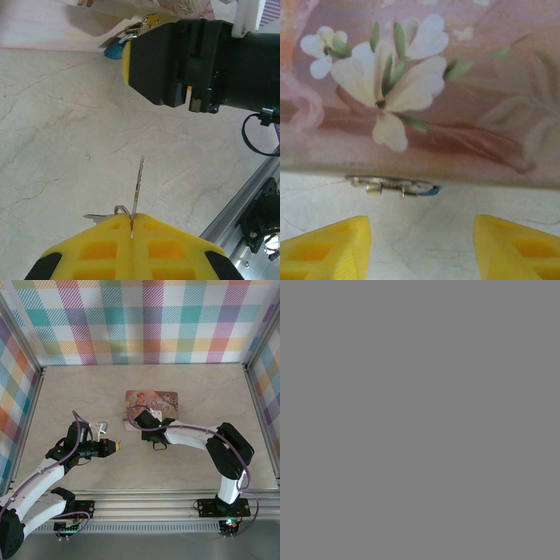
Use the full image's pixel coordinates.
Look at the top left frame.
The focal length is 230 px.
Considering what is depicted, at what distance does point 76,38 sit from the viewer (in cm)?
20.9

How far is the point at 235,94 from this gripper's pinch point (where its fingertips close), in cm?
12.4

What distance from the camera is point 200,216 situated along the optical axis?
0.335 metres

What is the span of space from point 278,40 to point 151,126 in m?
0.170

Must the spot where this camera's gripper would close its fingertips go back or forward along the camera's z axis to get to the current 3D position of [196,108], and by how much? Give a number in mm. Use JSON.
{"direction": "forward", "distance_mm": 75}

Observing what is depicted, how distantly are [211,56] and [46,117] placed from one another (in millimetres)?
145

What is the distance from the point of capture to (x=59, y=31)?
18.7cm

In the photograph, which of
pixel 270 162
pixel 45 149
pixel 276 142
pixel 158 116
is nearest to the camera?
pixel 45 149

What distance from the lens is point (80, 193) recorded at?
212 millimetres

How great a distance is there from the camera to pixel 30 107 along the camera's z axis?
194 millimetres

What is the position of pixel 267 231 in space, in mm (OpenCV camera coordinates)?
(237, 171, 434)

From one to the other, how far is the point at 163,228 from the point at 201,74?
113mm

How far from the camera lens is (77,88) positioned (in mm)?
231

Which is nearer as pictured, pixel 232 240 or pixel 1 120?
pixel 1 120

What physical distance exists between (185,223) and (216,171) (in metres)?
0.119

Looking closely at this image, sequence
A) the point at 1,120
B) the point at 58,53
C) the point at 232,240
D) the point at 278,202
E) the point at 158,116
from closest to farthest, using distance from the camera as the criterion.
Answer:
the point at 1,120 → the point at 58,53 → the point at 158,116 → the point at 232,240 → the point at 278,202

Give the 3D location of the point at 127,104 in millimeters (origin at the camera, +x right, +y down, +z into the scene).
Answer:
(-15, -43, 275)

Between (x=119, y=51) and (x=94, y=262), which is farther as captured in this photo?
(x=119, y=51)

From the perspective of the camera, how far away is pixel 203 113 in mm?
393

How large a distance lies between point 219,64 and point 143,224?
0.126m

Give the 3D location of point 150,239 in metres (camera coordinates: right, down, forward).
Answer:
(0.003, 0.031, 0.071)

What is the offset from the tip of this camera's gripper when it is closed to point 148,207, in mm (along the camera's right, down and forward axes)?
(13, 44, 175)

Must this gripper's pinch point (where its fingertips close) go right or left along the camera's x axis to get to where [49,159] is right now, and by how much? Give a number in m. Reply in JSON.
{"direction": "left", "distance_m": 0.076}

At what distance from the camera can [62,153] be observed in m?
0.207

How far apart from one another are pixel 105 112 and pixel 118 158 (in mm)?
52

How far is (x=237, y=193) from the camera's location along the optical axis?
42.3 cm

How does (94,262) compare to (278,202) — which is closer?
(94,262)
